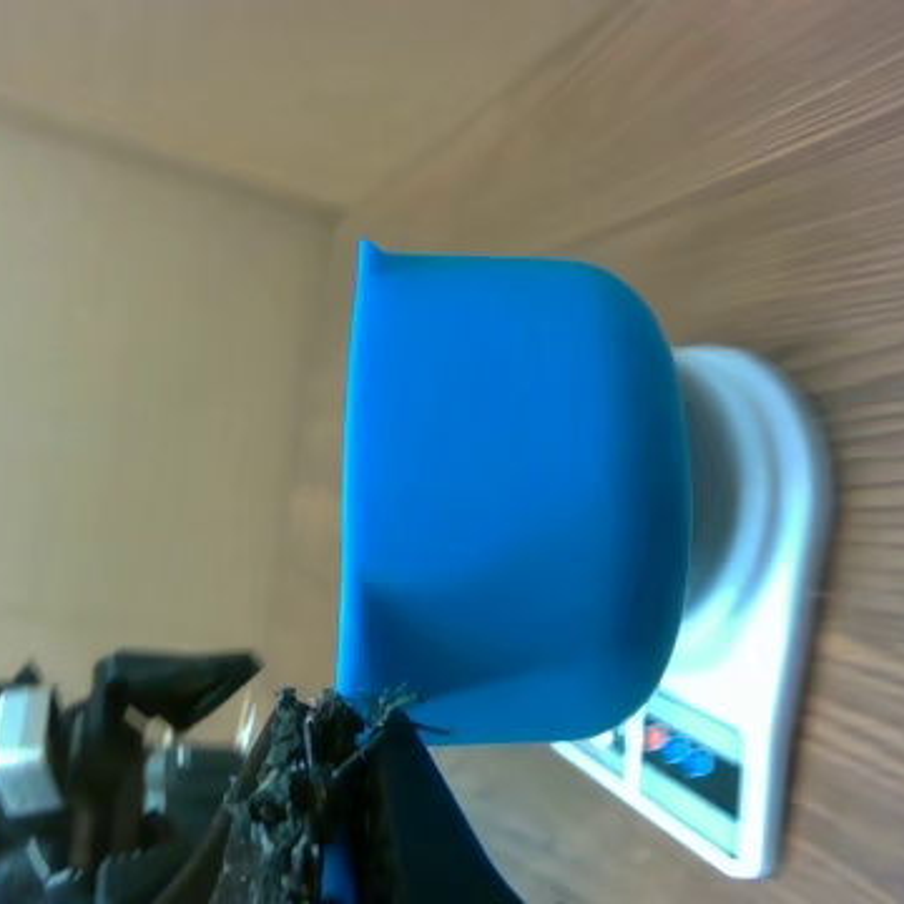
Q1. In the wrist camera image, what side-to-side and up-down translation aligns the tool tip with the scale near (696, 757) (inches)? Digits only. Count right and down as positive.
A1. 5.7, 7.7

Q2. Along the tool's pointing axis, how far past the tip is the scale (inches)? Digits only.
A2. 7.6

